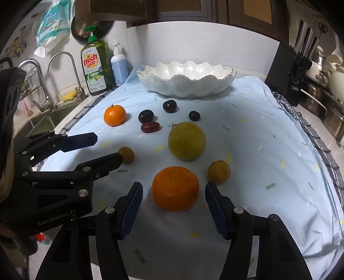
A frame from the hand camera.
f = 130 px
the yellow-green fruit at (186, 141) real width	5 cm
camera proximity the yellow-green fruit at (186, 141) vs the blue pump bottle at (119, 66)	the yellow-green fruit
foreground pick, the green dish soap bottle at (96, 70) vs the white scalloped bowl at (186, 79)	the white scalloped bowl
